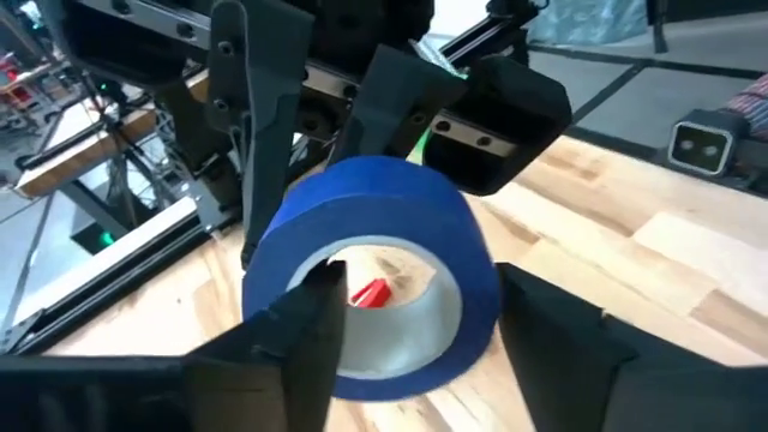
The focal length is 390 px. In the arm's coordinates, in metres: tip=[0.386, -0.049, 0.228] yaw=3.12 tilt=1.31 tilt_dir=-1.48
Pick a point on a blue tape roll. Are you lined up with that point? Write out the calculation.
Blue tape roll: pixel (379, 202)
Going straight down, the gripper lands at: (422, 287)
Error right in the picture ~ 0.003 m
Error up in the picture ~ -0.007 m (measured parallel to the ground, though from here the point appears above the landing spot)
Picture right, in the arm's axes = (cos(yaw), sin(yaw)) = (cos(3.12), sin(3.12)) = (-1.000, 0.022)
Picture up, in the arm's axes = (-sin(yaw), cos(yaw)) = (-0.022, -1.000)
Move = error right * picture right + error up * picture up = 0.003 * (-1.000, 0.022) + (-0.007) * (-0.022, -1.000) = (-0.003, 0.007) m
New position = tip + move = (0.386, -0.049) + (-0.003, 0.007) = (0.383, -0.042) m
Length of the move = sqrt((-0.003)**2 + 0.007**2) = 0.008 m
Lined up (within 0.02 m)? 0.008 < 0.02, so yes
